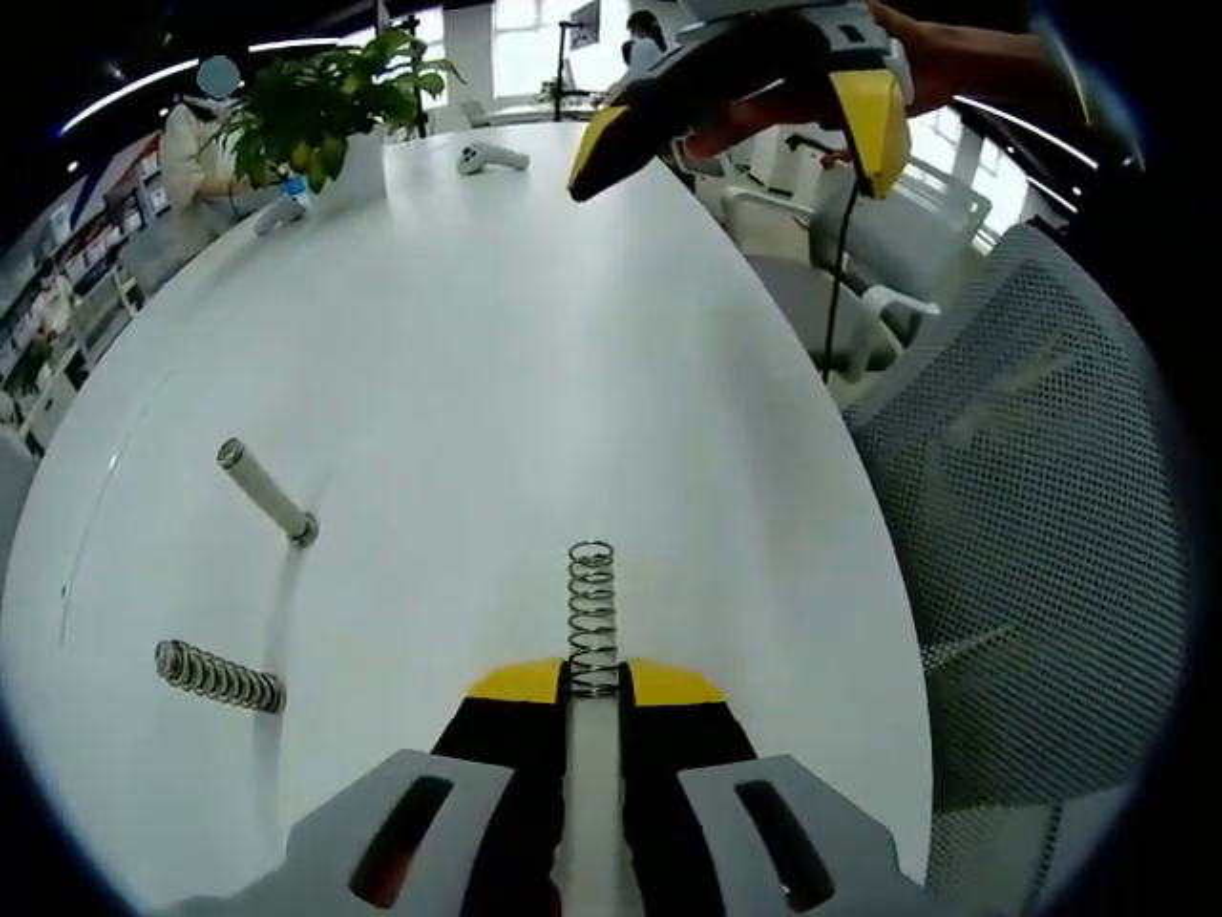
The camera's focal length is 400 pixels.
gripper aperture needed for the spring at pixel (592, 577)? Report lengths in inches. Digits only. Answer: 0.6
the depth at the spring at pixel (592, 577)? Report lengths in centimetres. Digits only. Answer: 14.0
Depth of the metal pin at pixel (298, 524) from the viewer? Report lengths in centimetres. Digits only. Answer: 13.5
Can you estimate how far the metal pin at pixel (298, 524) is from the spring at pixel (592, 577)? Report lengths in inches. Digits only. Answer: 4.9
